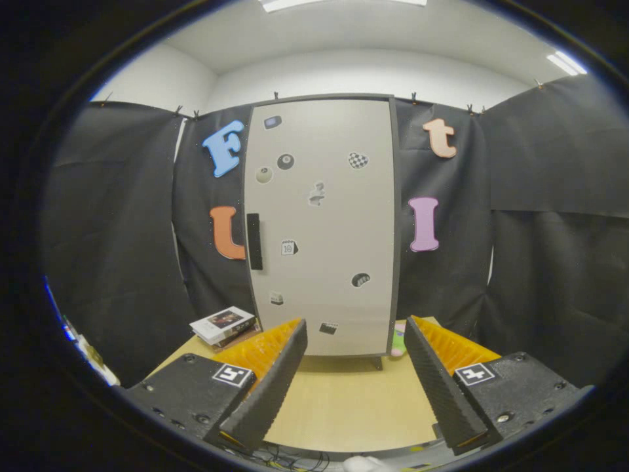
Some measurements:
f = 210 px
Depth of pixel column 335, row 255 from the viewer?
Answer:
51.3 cm
Depth of the tall light-grey shoe cabinet at column 320, row 223 from the viewer?
Answer:
50.7 cm
Depth of pixel column 472, row 244 from the viewer?
Answer:
89.8 cm
Depth of pixel column 348, row 393 from the viewer?
Answer:
47.4 cm
Depth of pixel column 391, row 187 from the viewer?
Answer:
46.3 cm
Depth of pixel column 341, row 120 from the viewer?
Answer:
45.8 cm
Depth to pixel column 325, row 379, please.
Answer:
56.2 cm
